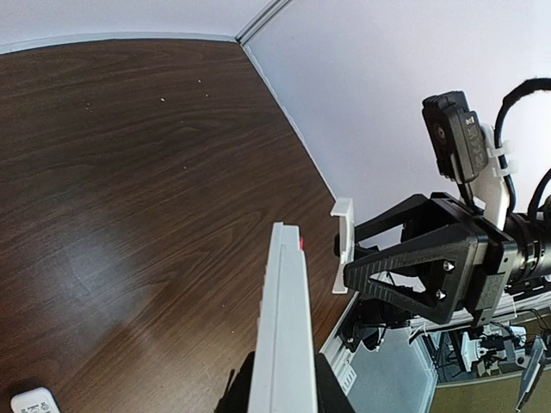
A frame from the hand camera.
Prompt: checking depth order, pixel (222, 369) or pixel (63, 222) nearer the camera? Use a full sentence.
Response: The nearer to the camera, of pixel (222, 369) and pixel (63, 222), is pixel (63, 222).

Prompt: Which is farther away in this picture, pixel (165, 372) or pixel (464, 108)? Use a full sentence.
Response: Ranking pixel (165, 372) and pixel (464, 108) by depth, the farther comes out as pixel (165, 372).

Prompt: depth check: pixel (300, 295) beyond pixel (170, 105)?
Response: no

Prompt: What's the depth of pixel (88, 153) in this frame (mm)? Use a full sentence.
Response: Seen from the camera, pixel (88, 153) lies at a depth of 328mm.

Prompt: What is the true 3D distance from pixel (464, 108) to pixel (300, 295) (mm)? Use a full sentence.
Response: As the crow flies, pixel (464, 108) to pixel (300, 295) is 140mm.

